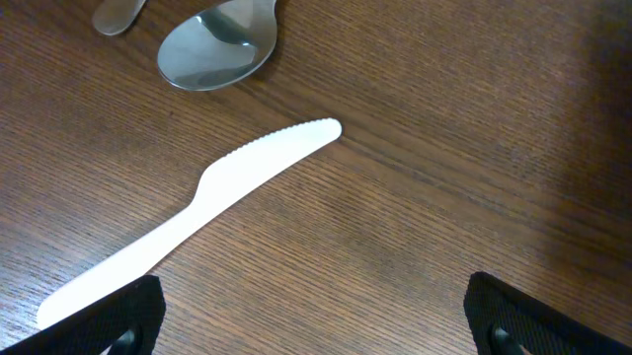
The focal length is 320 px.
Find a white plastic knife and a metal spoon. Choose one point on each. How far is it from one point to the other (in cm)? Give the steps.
White plastic knife: pixel (247, 168), depth ≈ 16.0 cm
Metal spoon: pixel (215, 48), depth ≈ 15.0 cm
Difference across the image ≈ 5.7 cm
Depth difference = 16.0 - 15.0 = 1.0 cm
Straight-line distance = √(difference across the image² + depth difference²) = √(5.7² + 1.0²) = 5.8 cm
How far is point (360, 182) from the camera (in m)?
0.162
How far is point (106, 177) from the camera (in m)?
0.163
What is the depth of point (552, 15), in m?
0.166
